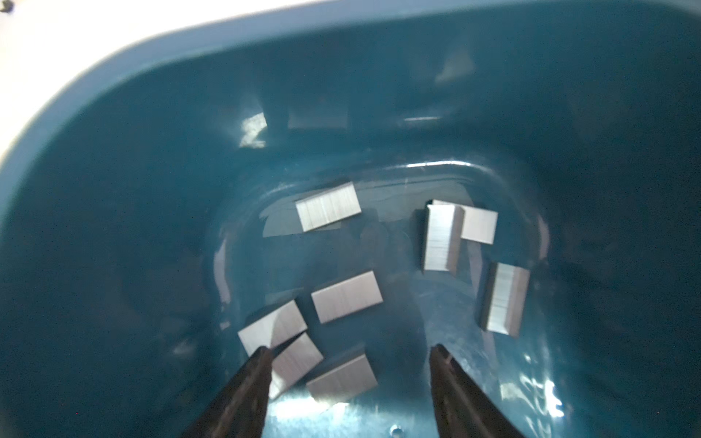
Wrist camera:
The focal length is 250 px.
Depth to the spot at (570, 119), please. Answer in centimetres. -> I'd say 6.9 centimetres.
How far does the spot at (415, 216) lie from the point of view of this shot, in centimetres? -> About 10.4 centimetres.
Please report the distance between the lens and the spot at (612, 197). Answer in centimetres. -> 7.5 centimetres from the camera.
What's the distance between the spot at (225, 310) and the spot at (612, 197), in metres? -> About 0.142 metres apart.
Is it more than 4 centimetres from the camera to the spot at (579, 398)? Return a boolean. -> true
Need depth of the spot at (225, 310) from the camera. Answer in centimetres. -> It's 10.3 centimetres away.
